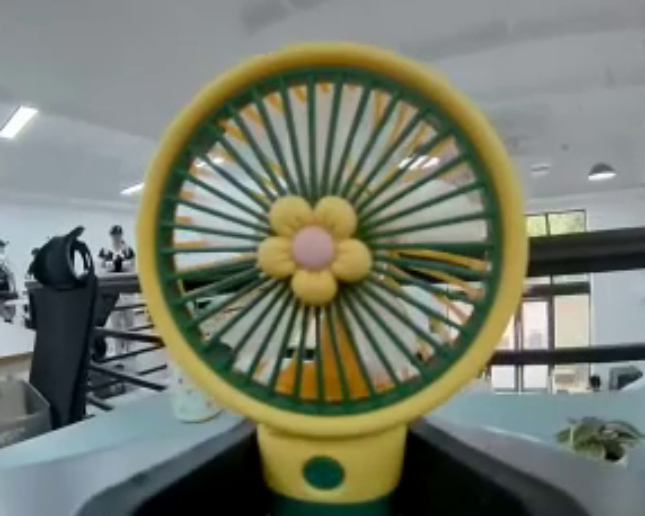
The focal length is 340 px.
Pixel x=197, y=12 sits 9 feet from the camera.
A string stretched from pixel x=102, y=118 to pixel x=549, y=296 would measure 24 feet.
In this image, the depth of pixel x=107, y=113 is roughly 7 feet.
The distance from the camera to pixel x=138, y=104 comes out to 8 feet.
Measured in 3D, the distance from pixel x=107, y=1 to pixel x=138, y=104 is 3 feet.
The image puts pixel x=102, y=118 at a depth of 7 feet.
